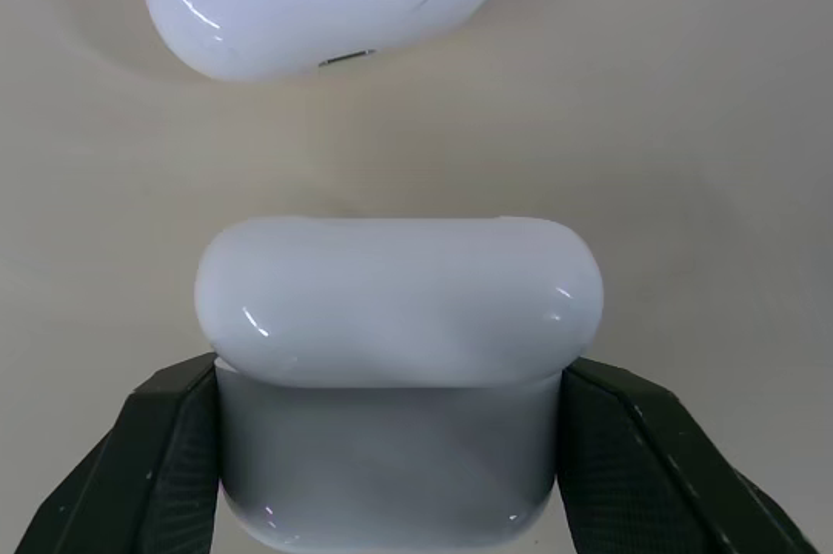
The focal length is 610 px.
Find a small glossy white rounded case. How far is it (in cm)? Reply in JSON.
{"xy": [248, 14], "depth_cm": 9.0}
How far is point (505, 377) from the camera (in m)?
0.079
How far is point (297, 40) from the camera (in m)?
0.093
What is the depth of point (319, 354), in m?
0.075
